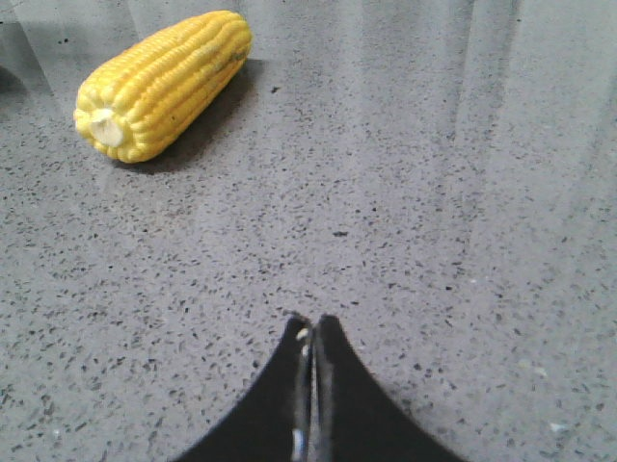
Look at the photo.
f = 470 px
How much distance separates the camera from the spot at (x=512, y=249) in inches? Number only.
Answer: 8
which is nearer, the spot at (x=502, y=313) or the spot at (x=572, y=228)
Answer: spot at (x=502, y=313)
Can you tell me which is farther away, the spot at (x=538, y=396) or the spot at (x=586, y=173)?
Answer: spot at (x=586, y=173)
how far is it the spot at (x=512, y=249) to the spot at (x=309, y=182)
I need it in inches. Number only.
Answer: 4
